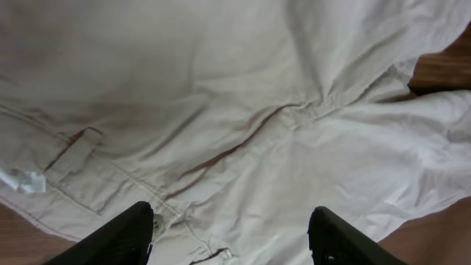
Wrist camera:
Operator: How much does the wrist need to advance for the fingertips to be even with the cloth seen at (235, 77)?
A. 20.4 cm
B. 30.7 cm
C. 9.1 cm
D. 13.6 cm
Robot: D
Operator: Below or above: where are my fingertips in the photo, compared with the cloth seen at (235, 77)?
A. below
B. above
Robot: A
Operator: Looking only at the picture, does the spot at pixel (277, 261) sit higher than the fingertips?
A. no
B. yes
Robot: A
